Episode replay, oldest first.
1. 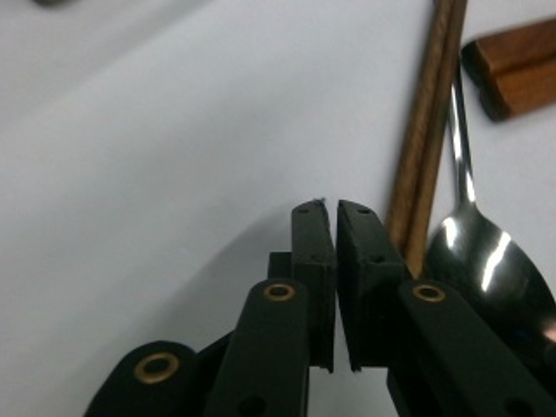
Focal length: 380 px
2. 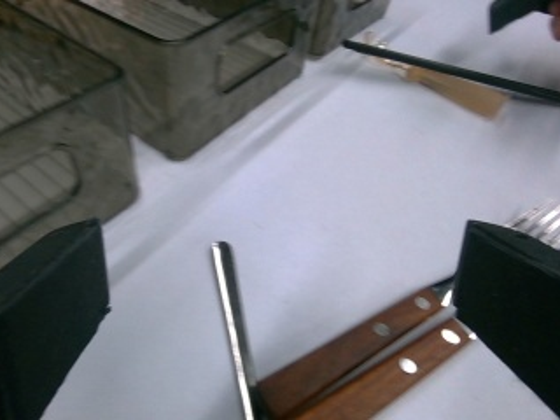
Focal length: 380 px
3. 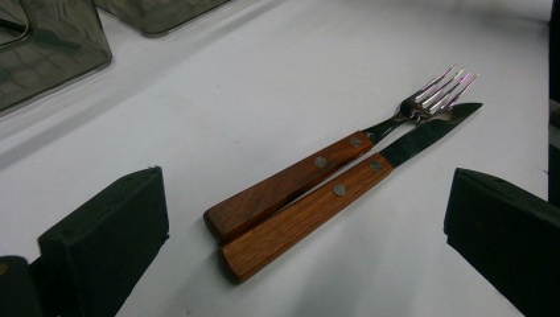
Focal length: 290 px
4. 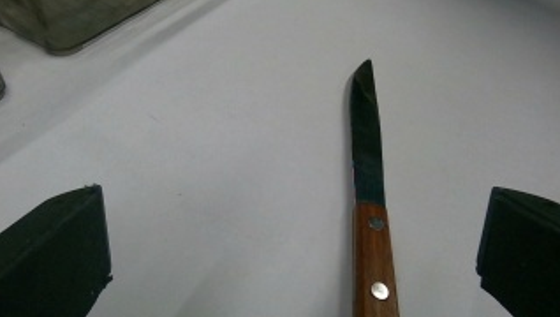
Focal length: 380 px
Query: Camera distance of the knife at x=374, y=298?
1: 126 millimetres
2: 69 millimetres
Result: 1
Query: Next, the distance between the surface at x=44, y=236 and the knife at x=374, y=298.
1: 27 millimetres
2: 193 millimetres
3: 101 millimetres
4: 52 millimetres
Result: 3
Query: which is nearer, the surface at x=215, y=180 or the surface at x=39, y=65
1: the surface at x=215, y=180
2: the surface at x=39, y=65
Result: 1
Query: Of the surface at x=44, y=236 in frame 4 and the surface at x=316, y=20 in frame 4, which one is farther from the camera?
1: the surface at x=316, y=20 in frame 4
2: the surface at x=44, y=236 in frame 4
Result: 1
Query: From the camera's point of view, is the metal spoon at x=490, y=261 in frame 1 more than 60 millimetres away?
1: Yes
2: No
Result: 1
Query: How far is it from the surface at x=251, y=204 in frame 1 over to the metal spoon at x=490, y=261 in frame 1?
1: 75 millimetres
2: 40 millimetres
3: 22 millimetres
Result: 1
